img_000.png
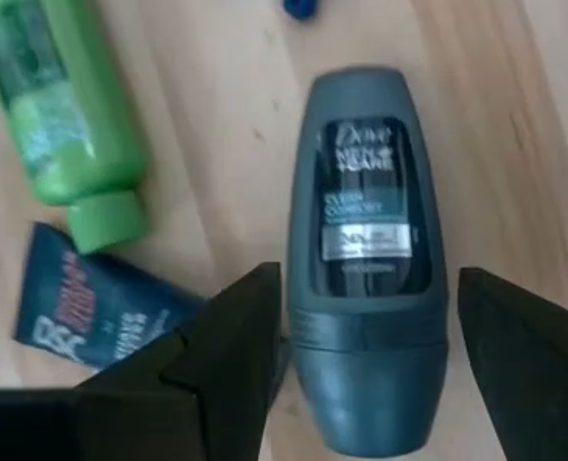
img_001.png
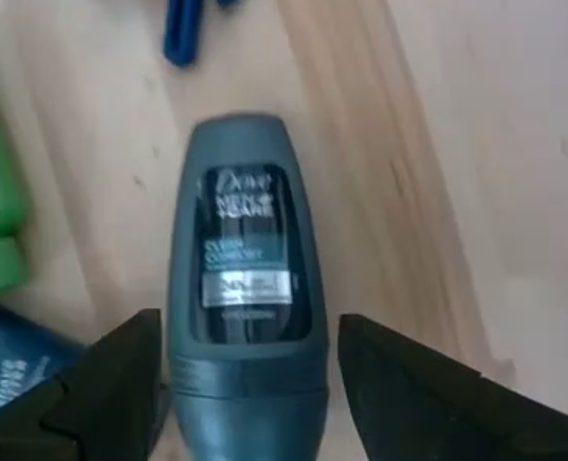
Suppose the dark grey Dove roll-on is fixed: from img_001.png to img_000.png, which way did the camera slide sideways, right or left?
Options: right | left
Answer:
left
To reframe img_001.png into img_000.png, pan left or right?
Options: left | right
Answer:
left
